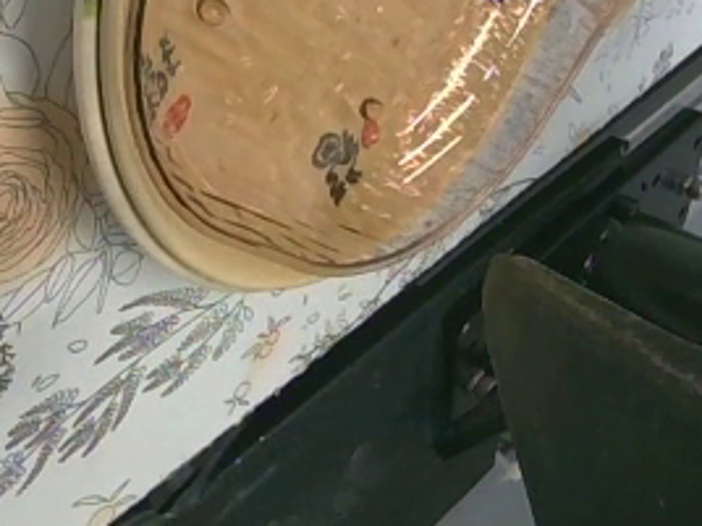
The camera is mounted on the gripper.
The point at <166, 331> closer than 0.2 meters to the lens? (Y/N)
N.
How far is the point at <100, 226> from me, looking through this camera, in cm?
That's 21.6 centimeters.
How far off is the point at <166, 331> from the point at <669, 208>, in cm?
Looks like 32.3 centimeters.
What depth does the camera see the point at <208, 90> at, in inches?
About 8.3 inches from the camera.
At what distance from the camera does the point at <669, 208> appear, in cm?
Around 50.6 centimeters.
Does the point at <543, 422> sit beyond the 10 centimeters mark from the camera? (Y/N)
Y.
